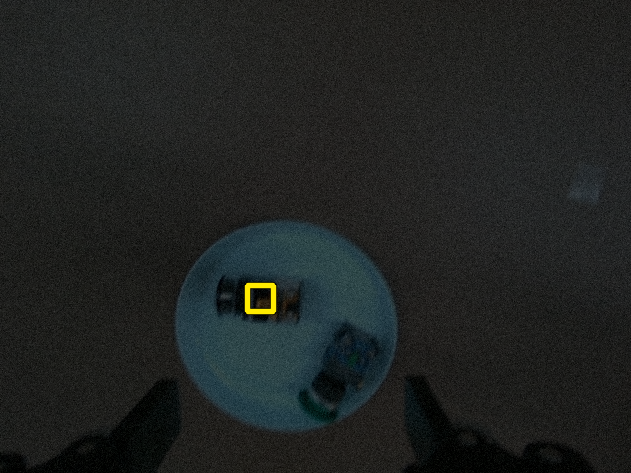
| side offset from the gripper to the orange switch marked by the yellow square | 1.4 in left |
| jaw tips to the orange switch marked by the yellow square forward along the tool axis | 5.2 in |
